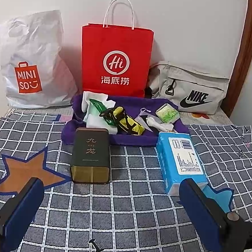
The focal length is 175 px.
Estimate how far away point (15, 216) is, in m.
0.070
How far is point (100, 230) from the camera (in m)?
0.289
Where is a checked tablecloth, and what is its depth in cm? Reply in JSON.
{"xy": [114, 218], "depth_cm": 31.0}
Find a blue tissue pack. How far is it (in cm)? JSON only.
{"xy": [180, 161], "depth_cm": 36.5}
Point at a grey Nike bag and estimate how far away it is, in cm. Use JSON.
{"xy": [191, 92], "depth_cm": 59.4}
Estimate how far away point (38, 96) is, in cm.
52.1
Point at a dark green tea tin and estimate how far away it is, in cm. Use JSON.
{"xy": [89, 155], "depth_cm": 35.2}
